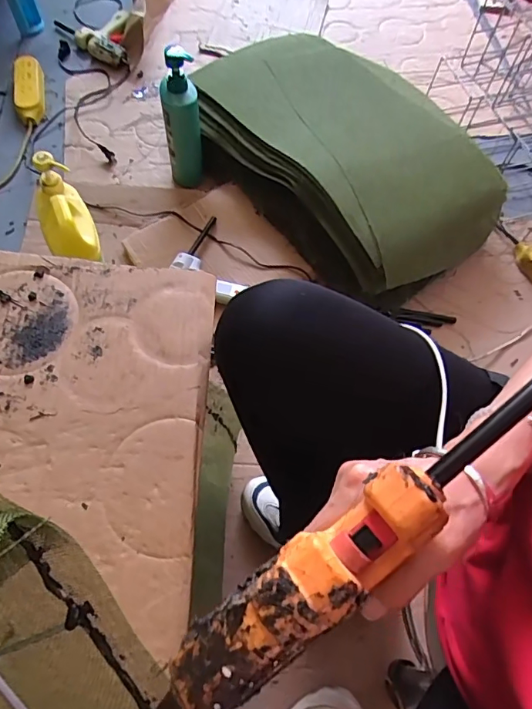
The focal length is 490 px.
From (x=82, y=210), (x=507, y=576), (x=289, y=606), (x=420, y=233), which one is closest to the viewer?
(x=289, y=606)

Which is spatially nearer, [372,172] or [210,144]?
[372,172]

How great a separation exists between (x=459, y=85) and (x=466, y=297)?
0.524m

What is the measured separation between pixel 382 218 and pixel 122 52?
78.5cm

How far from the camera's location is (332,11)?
4.326 ft

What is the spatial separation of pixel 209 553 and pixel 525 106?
3.678 feet

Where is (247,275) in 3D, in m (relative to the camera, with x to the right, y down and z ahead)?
(-0.035, -0.145, 0.912)

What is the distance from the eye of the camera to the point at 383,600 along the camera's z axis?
26.1 cm

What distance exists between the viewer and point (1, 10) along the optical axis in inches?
48.93

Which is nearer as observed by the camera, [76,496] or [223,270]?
[76,496]

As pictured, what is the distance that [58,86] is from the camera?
113.9 centimetres

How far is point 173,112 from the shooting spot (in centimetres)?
88.1

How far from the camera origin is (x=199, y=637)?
232 mm

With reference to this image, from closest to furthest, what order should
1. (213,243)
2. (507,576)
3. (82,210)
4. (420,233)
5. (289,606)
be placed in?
(289,606)
(507,576)
(82,210)
(420,233)
(213,243)

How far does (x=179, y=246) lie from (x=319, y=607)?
810 mm

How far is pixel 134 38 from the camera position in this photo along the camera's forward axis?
3.771 ft

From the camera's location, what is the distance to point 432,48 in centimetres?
129.5

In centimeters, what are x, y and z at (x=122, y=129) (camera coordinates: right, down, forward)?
(-31.9, -49.8, 109.5)

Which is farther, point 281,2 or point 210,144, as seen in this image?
point 281,2

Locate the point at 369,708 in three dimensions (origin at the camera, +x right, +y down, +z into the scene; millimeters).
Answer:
(137, 470, 639)

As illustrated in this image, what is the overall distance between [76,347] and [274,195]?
569 mm

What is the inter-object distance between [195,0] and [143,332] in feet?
4.021

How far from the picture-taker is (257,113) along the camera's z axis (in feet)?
2.999
